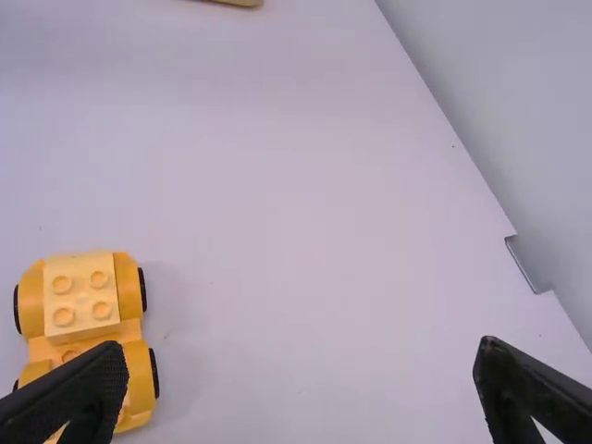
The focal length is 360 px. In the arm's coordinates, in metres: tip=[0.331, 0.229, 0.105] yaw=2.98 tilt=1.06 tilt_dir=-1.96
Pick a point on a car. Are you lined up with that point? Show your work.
Car: pixel (83, 296)
Going straight down, the gripper lands at: (206, 411)
Offset right in the picture ≈ -0.073 m
Offset up in the picture ≈ 0.045 m
Picture right, in the arm's axes = (cos(yaw), sin(yaw)) = (cos(2.98), sin(2.98)) = (-0.987, 0.161)
Picture up, in the arm's axes = (-sin(yaw), cos(yaw)) = (-0.161, -0.987)
Move = offset right · picture right + offset up · picture up = -0.073 · (-0.987, 0.161) + 0.045 · (-0.161, -0.987) = (0.065, -0.056) m
New position = tip + move = (0.331, 0.229) + (0.065, -0.056) = (0.396, 0.173) m
Length of the move = √(0.065² + (-0.056)²) = 0.086 m
Lined up (within 0.02 m)? 0.086 ≥ 0.02, so no
